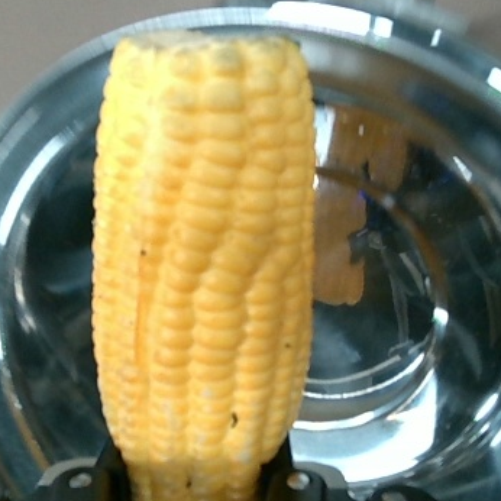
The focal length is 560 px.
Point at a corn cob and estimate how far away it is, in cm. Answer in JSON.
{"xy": [206, 262], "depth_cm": 10.2}
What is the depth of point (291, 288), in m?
0.110
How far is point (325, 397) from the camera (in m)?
0.284
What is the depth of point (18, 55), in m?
0.321
